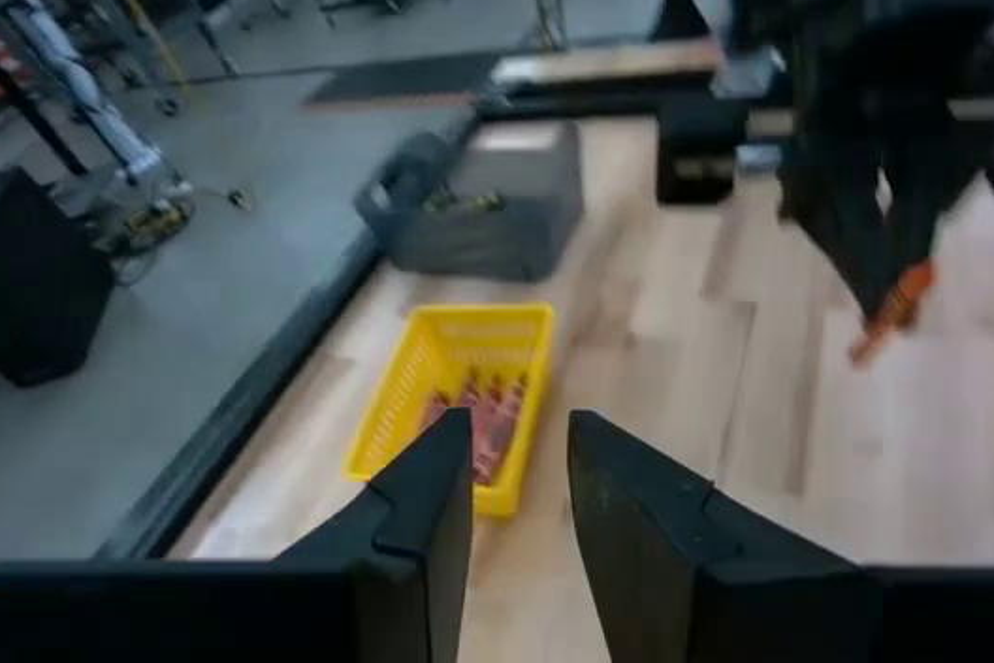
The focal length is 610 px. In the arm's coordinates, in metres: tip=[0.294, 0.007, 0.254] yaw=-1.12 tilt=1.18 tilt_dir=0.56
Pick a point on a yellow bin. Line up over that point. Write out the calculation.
Yellow bin: at (492, 339)
Spot straight below the gripper: below the image
Offset right in the image ≈ -0.051 m
Offset up in the image ≈ 0.271 m
Image right, in the arm's axes = (cos(yaw), sin(yaw)) = (cos(-1.12), sin(-1.12)) = (0.436, -0.900)
Image up, in the arm's axes = (-sin(yaw), cos(yaw)) = (0.900, 0.436)
Move = offset right * image right + offset up * image up = -0.051 * (0.436, -0.900) + 0.271 * (0.900, 0.436) = (0.222, 0.164) m
New position = tip + move = (0.294, 0.007) + (0.222, 0.164) = (0.516, 0.171) m
Distance to move = sqrt(0.222^2 + 0.164^2) = 0.276 m
Lined up before the move (within 0.02 m)? 0.276 >= 0.02, so no
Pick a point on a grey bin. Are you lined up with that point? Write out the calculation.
Grey bin: at (505, 245)
Spot straight below the gripper: below the image
Offset right in the image ≈ -0.032 m
Offset up in the image ≈ 0.362 m
Image right, in the arm's axes = (cos(yaw), sin(yaw)) = (cos(-1.12), sin(-1.12)) = (0.436, -0.900)
Image up, in the arm's axes = (-sin(yaw), cos(yaw)) = (0.900, 0.436)
Move = offset right * image right + offset up * image up = -0.032 * (0.436, -0.900) + 0.362 * (0.900, 0.436) = (0.312, 0.187) m
New position = tip + move = (0.294, 0.007) + (0.312, 0.187) = (0.606, 0.194) m
Distance to move = sqrt(0.312^2 + 0.187^2) = 0.364 m
Lined up (within 0.02 m)? 0.364 >= 0.02, so no
